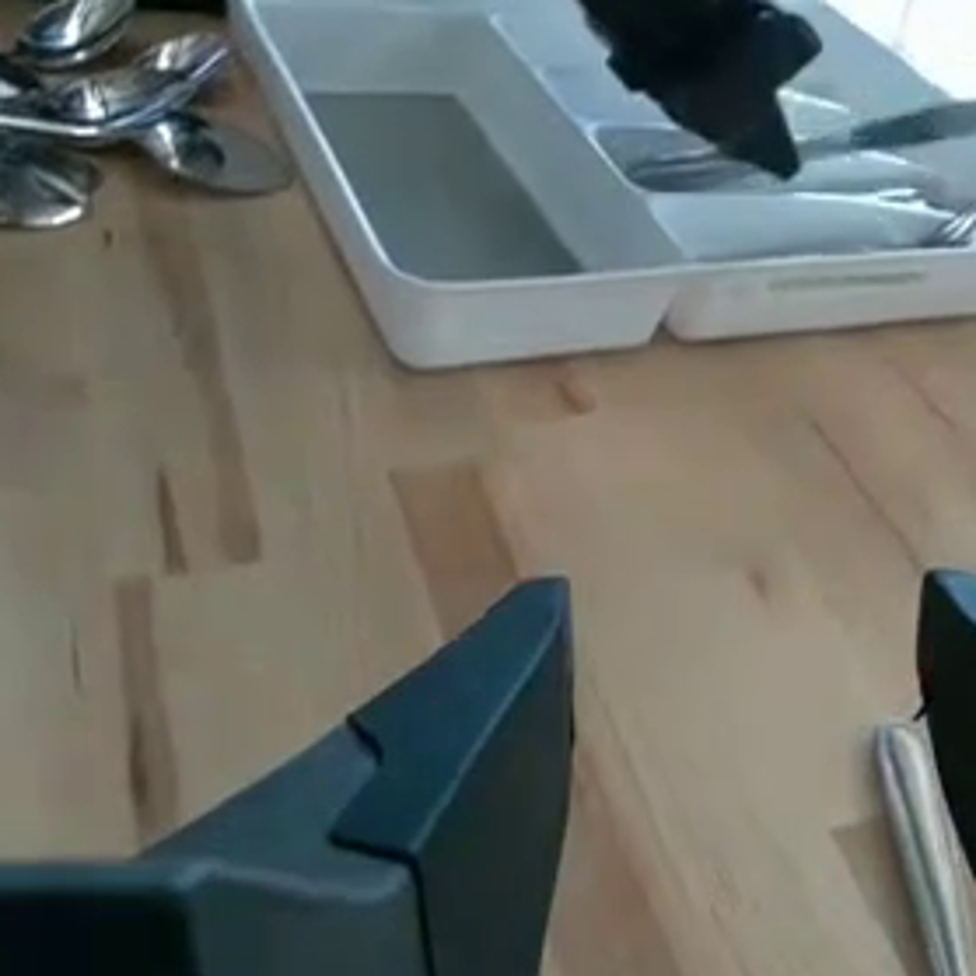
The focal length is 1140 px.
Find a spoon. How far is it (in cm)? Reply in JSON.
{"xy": [75, 26], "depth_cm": 53.3}
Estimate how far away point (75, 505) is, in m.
0.336
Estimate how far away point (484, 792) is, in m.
0.066
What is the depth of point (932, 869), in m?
0.316
